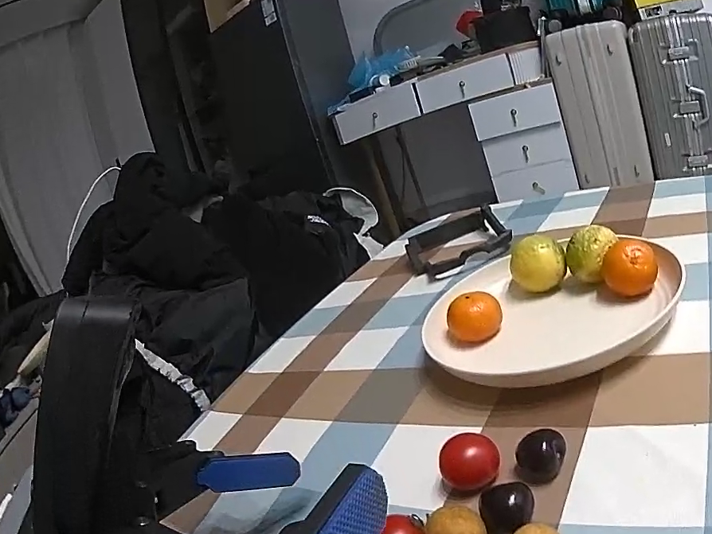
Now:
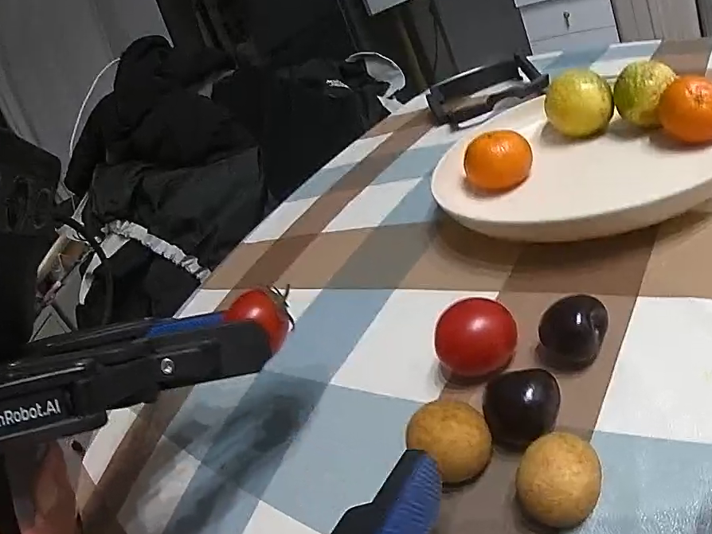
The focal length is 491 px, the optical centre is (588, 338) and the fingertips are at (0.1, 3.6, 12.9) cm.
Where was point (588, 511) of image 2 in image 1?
out of view
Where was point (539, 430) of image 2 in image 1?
[520, 523]
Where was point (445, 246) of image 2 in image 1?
[435, 389]
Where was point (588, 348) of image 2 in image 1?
[552, 467]
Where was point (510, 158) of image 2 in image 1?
[484, 316]
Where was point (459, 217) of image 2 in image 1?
[447, 367]
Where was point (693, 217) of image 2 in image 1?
[630, 361]
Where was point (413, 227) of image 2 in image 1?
[406, 371]
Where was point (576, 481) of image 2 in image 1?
out of view
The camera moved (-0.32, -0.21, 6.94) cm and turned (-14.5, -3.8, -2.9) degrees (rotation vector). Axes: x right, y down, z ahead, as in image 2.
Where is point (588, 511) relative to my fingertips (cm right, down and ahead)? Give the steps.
Same point in image 1: out of view, so can't triangulate
Estimated depth ≈ 13.0 cm
Right of the camera ≈ 0.0 cm
Down from the camera ≈ 4.8 cm
Offset = (right, down, depth) - fingertips = (0.0, 4.8, 13.0) - (0.1, 3.6, 12.9) = (-0.1, 1.2, 0.1) cm
Would closing now pinch that exact spot? maybe
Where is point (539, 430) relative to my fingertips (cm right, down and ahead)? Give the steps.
Same point in image 1: (520, 523)
Lens distortion: too large to triangulate
Estimated depth ≈ 15.1 cm
Right of the camera = (x - centre x) * depth / focal length = (539 - 588) * 15.1 / 491 = -1.5 cm
Down from the camera = (y - centre y) * depth / focal length = (430 - 338) * 15.1 / 491 = 2.8 cm
Offset = (right, down, depth) - fingertips = (-1.5, 2.8, 15.1) - (0.1, 3.6, 12.9) = (-1.6, -0.8, 2.2) cm
Would closing now pinch that exact spot? no
